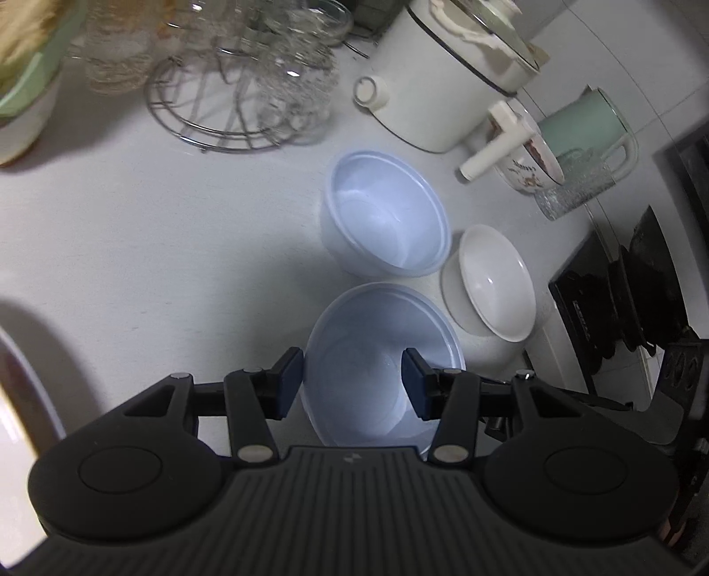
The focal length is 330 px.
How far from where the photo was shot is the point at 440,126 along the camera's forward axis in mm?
350

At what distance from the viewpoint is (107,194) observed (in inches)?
7.26

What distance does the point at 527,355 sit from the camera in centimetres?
35.5

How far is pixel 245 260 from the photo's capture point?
225mm

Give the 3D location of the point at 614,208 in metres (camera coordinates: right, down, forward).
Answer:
(0.729, -0.198, 0.701)

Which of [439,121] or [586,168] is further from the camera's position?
[586,168]

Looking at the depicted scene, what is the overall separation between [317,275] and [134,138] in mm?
192

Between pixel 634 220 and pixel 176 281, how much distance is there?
3.362 feet

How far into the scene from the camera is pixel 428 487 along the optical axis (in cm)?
5.0

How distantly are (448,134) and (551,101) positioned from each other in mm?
677

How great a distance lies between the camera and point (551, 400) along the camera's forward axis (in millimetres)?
81

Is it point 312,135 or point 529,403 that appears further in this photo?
point 312,135

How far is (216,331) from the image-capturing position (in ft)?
0.65

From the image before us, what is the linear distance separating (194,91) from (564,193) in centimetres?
58.3

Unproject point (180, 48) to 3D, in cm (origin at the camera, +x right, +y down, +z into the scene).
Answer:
(-16.8, -22.3, 22.9)

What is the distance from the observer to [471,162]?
1.208 feet

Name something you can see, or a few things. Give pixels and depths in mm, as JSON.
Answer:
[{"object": "white bowl", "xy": [492, 279], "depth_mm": 341}, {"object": "black stove", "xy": [629, 284], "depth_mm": 459}, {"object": "white pot", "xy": [443, 75], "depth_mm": 286}, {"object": "green kettle", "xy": [590, 128], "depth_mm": 483}]

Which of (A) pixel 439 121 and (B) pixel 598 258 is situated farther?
(B) pixel 598 258
